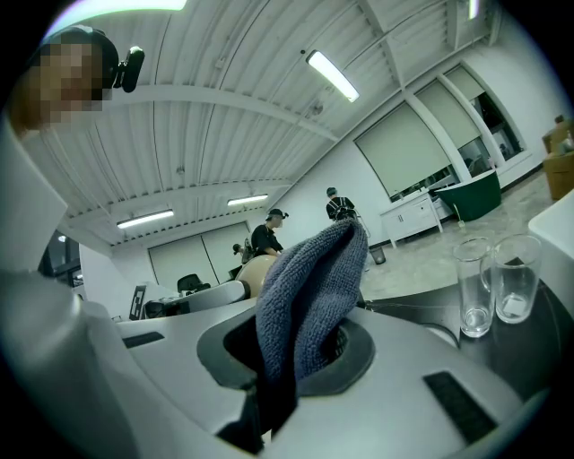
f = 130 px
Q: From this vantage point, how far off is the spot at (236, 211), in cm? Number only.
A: 477.1
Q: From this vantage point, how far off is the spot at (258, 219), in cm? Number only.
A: 533.3
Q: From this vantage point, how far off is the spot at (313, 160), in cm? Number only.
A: 343.9
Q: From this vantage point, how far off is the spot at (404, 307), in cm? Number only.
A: 22.6
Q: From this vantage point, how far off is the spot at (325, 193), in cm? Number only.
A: 366.0
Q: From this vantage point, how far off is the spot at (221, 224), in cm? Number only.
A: 444.9
